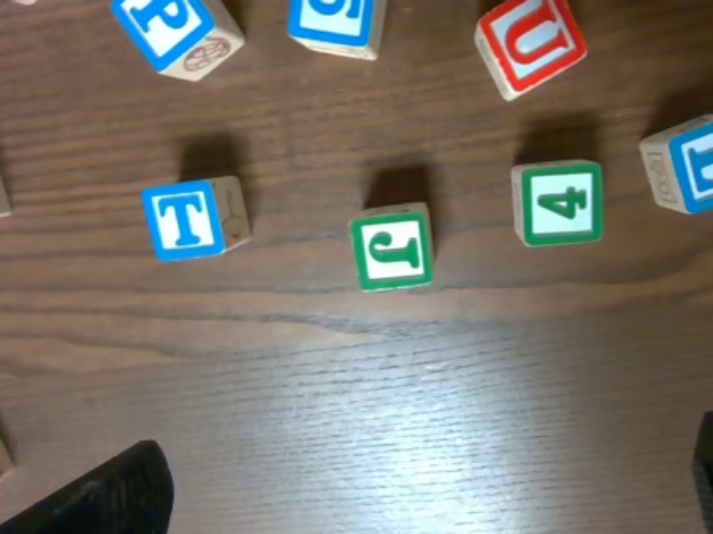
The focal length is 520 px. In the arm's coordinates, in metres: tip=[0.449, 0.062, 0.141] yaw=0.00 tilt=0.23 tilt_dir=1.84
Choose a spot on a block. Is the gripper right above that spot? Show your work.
Block: at (197, 219)
Where the gripper would land: (438, 291)
Offset right in the picture ~ -0.097 m
Offset up in the picture ~ 0.036 m
Picture right, in the arm's axes = (cos(yaw), sin(yaw)) = (cos(0.00), sin(0.00)) = (1.000, 0.000)
Picture up, in the arm's axes = (-sin(yaw), cos(yaw)) = (0.000, 1.000)
Move = offset right * picture right + offset up * picture up = -0.097 * (1.000, 0.000) + 0.036 * (0.000, 1.000) = (-0.097, 0.036) m
New position = tip + move = (0.449, 0.062) + (-0.097, 0.036) = (0.352, 0.098) m
Length of the move = sqrt((-0.097)**2 + 0.036**2) = 0.103 m
Lined up (within 0.02 m)? 0.103 >= 0.02, so no
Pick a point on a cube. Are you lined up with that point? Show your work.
Cube: at (701, 156)
Where the gripper would land: (438, 291)
Offset right in the picture ~ 0.097 m
Offset up in the picture ~ 0.061 m
Picture right, in the arm's axes = (cos(yaw), sin(yaw)) = (cos(0.00), sin(0.00)) = (1.000, 0.000)
Picture up, in the arm's axes = (-sin(yaw), cos(yaw)) = (0.000, 1.000)
Move = offset right * picture right + offset up * picture up = 0.097 * (1.000, 0.000) + 0.061 * (0.000, 1.000) = (0.097, 0.061) m
New position = tip + move = (0.449, 0.062) + (0.097, 0.061) = (0.546, 0.123) m
Length of the move = sqrt(0.097**2 + 0.061**2) = 0.115 m
Lined up (within 0.02 m)? 0.115 >= 0.02, so no
